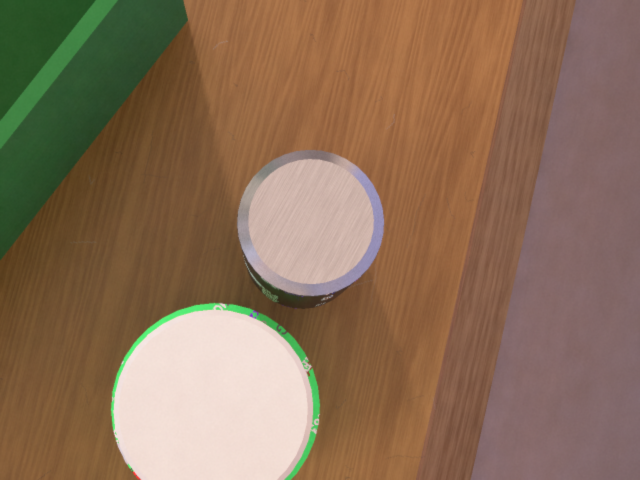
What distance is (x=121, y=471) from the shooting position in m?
0.580

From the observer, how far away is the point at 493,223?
5.053 feet

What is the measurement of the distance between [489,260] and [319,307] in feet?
3.173

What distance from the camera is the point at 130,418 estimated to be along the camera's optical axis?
449 mm

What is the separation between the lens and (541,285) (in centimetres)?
136.5

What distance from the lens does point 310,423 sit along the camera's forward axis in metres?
0.453

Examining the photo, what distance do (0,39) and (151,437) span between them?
23.4 centimetres

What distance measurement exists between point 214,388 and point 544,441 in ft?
2.560

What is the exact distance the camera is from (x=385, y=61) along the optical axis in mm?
602

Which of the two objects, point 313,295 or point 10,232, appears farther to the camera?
point 10,232

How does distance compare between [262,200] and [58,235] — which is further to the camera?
[58,235]

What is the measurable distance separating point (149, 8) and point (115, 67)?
0.102ft

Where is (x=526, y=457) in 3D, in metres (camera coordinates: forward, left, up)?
(1.240, -0.200, -0.210)

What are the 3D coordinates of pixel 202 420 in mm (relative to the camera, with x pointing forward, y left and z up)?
(450, 41, -63)

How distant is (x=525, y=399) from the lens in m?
1.309

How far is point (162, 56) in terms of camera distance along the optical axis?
598 mm

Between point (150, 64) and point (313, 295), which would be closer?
point (313, 295)
